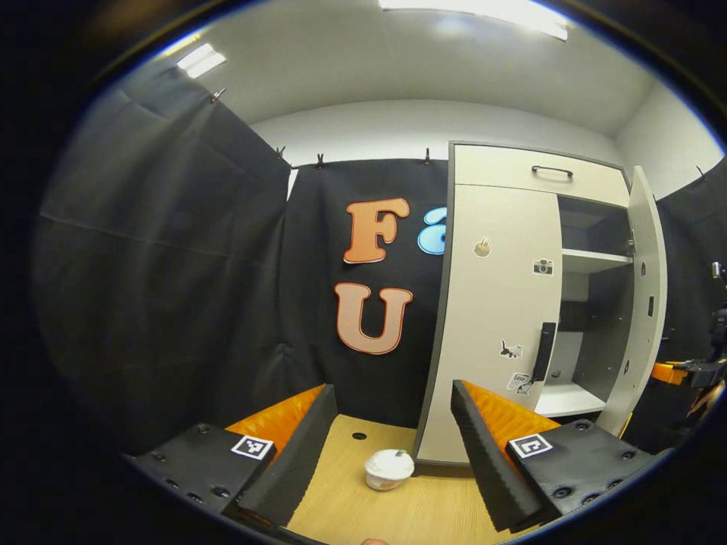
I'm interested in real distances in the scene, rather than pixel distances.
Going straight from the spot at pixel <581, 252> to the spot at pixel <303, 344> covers 1150 millimetres.
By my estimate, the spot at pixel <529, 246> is 426 millimetres from the camera.
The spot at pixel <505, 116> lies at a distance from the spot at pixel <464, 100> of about 433 millimetres.
